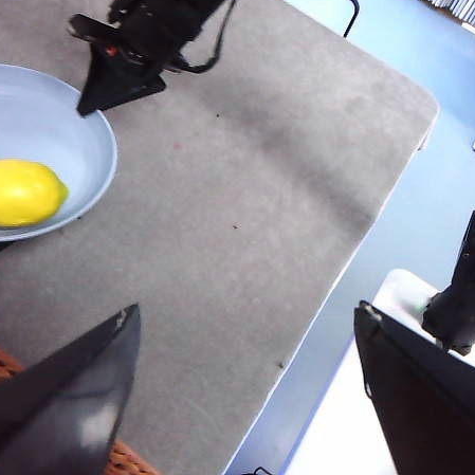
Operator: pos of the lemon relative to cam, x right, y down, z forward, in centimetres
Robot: [-21.3, -2.4, 42.4]
